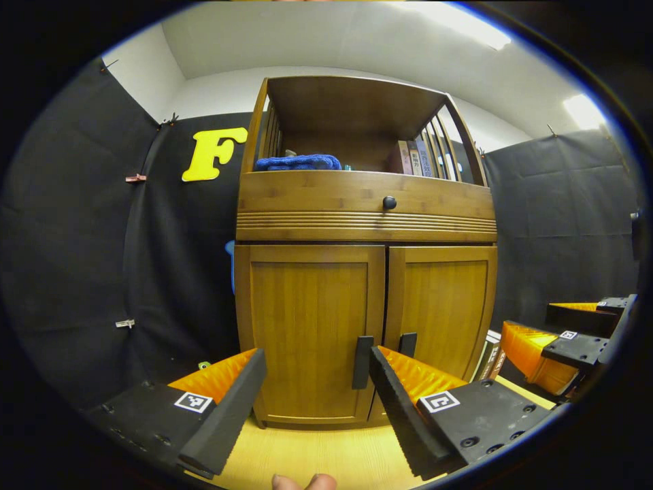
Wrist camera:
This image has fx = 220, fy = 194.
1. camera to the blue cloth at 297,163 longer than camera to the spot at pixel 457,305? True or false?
True.
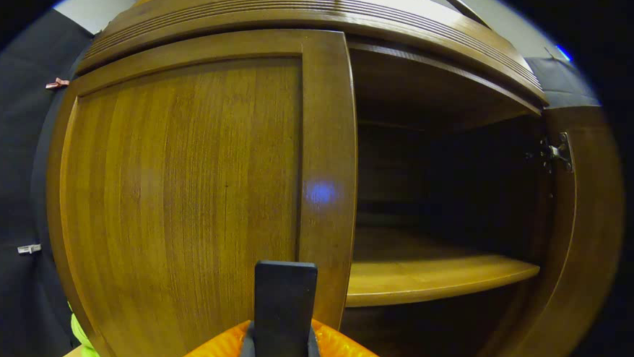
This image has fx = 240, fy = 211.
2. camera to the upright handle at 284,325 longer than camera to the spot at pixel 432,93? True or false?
False.
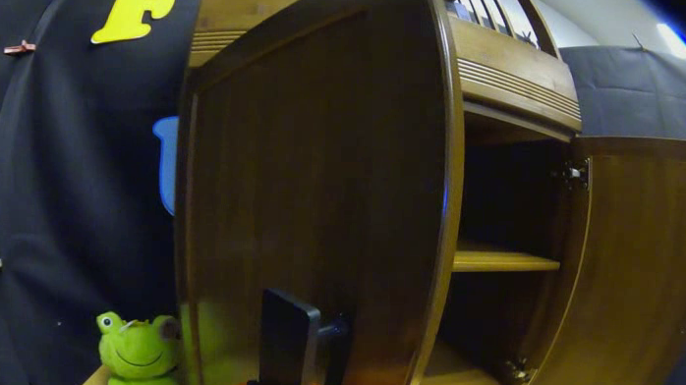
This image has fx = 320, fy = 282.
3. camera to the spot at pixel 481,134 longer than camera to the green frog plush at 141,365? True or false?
True.
